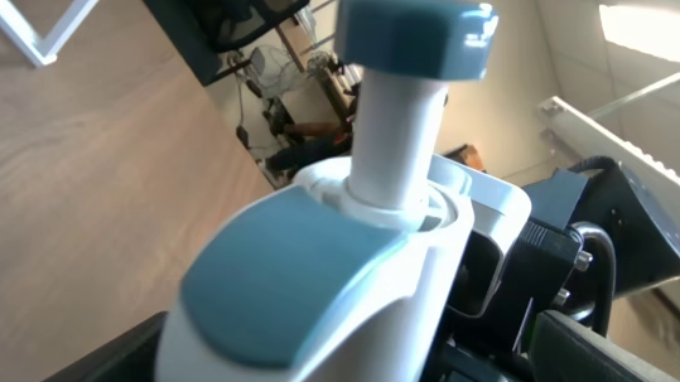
At what distance from the camera does point (509, 101) appear?
A: 4.59 m
B: 1.00 m
C: 2.14 m
Answer: A
Measure the straight-line distance from point (452, 329) to point (324, 91).
A: 2.99 m
B: 1.98 m
Answer: A
Range to point (34, 52)?
A: 0.47 m
B: 0.91 m
C: 0.25 m
Answer: A
Along the viewing direction, how far away is point (232, 14)?
A: 1.86 m
B: 1.16 m
C: 0.72 m
Answer: A
the camera and point (155, 339) less than 0.053 m apart?
A: Yes
B: No
Answer: B
Please compare point (452, 329) and point (623, 47) and say which is nearer to the camera.
A: point (452, 329)
B: point (623, 47)
Answer: A
I'm wondering how far point (623, 47) is from point (155, 339).
A: 4.39 m
B: 8.55 m
Answer: A
